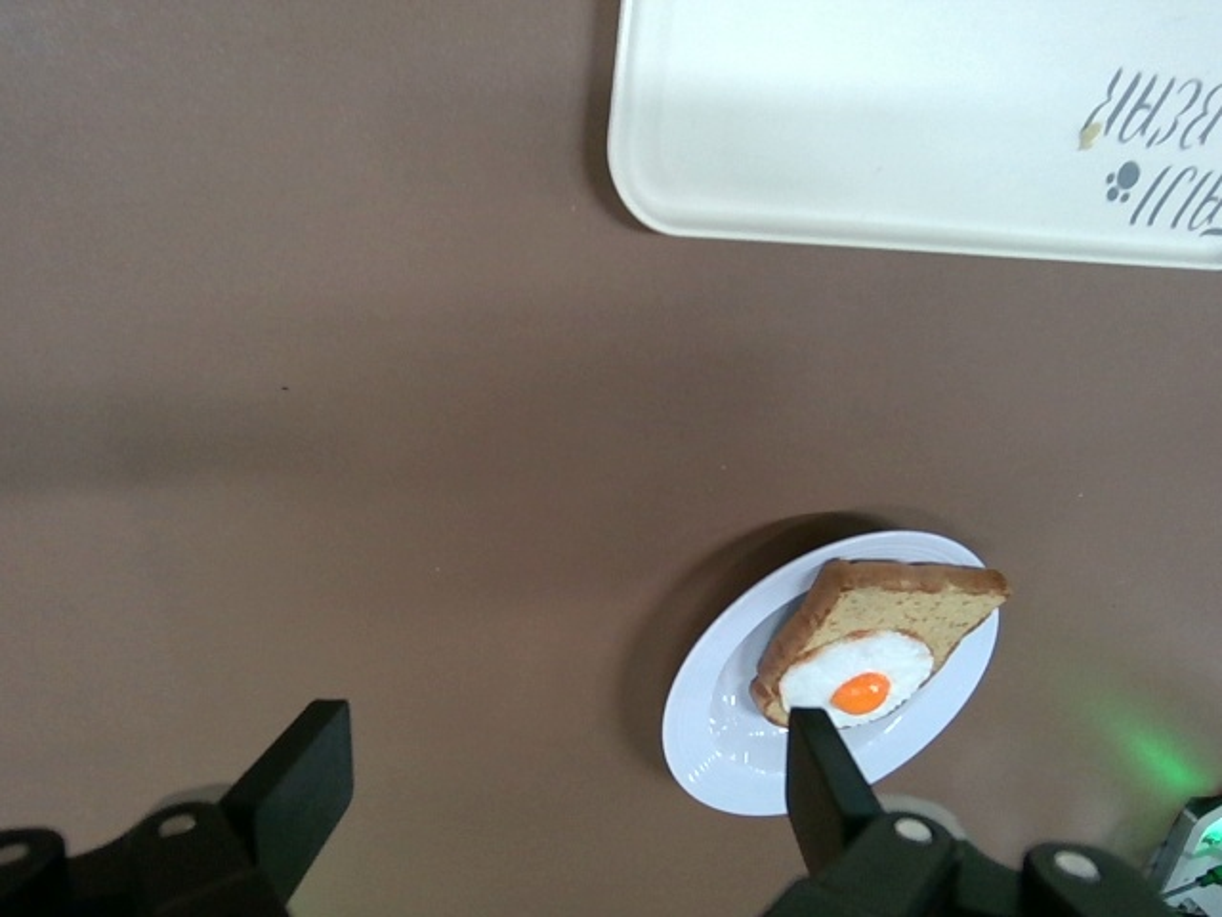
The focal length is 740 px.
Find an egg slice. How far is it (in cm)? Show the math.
Position in the image: (860, 677)
Endpoints: (786, 708), (928, 651)
Size in pixels = sqrt((928 - 786)^2 + (708 - 651)^2) = 153 px
Real size ≈ 8.8 cm
Depth = focal length * real size / size in pixels = 740 * 8.8 / 153 = 42.6 cm
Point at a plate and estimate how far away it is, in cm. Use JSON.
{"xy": [722, 749], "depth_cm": 44.8}
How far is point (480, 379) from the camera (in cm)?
32.1
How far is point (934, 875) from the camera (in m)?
0.10
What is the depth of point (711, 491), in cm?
38.5
